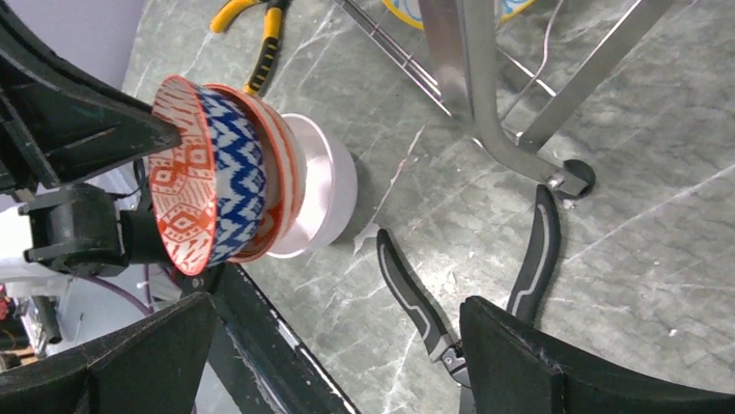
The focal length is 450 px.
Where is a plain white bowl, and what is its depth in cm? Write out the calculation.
Location: (332, 181)
Opposite edges: (309, 250), (322, 131)
Span in the image = √((322 - 309)² + (250 - 131)²) = 120 px
Actual span ≈ 8.9 cm
Depth = focal length · actual span / span in the image = 450 · 8.9 / 120 = 33.4 cm
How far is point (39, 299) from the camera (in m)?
0.837
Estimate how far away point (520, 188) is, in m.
0.283
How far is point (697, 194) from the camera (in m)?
0.225
